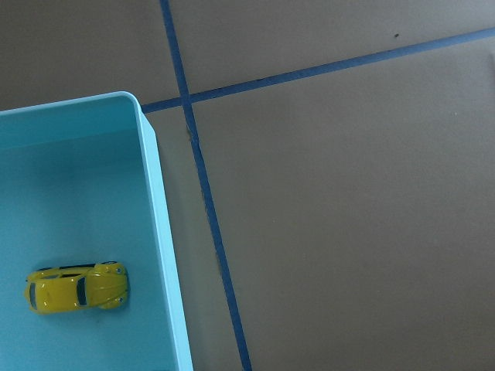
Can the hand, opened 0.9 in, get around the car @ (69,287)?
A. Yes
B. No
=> B
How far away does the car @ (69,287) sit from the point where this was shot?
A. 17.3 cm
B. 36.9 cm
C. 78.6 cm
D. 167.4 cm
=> B
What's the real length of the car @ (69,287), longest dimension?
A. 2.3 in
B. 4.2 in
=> B
